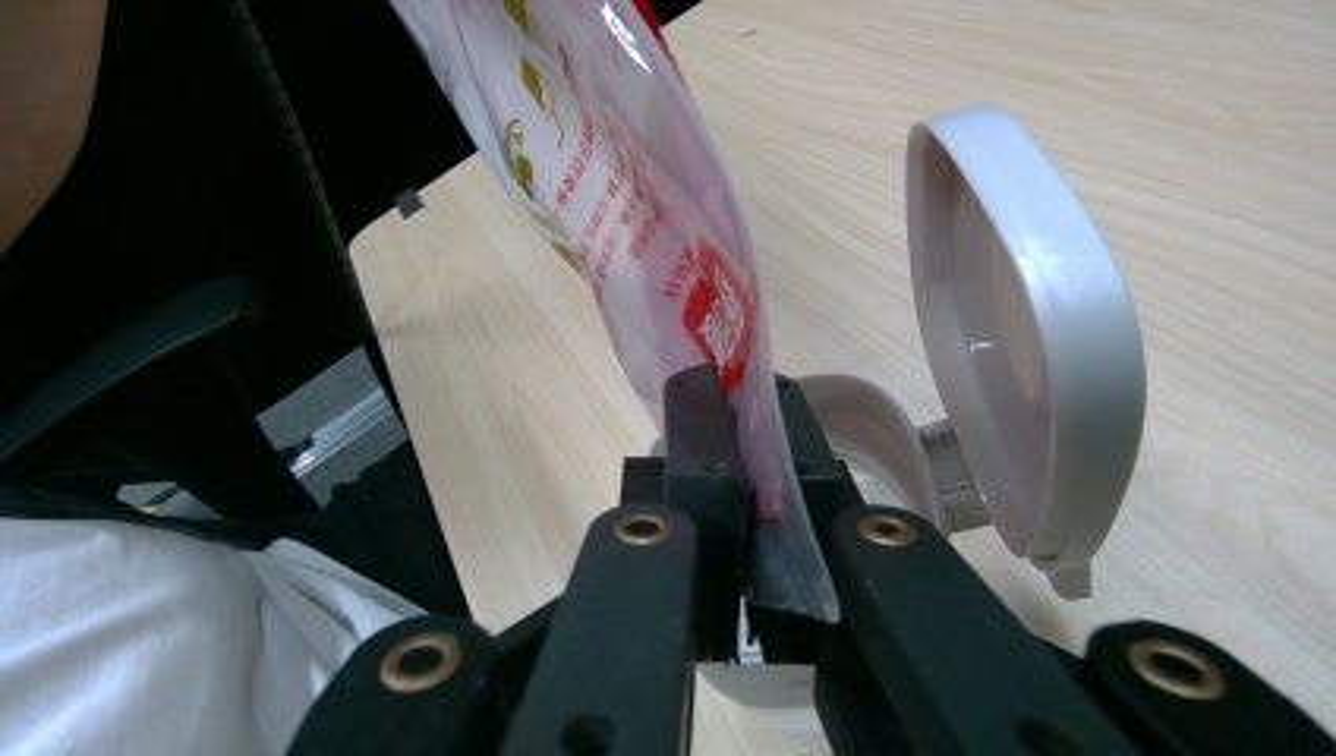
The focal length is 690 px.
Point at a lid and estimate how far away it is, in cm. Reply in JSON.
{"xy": [990, 196], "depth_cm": 10.1}
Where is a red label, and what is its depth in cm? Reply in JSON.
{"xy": [719, 310], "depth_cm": 10.0}
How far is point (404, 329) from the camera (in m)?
0.481
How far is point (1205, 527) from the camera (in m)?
0.224
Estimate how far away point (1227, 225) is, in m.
0.289
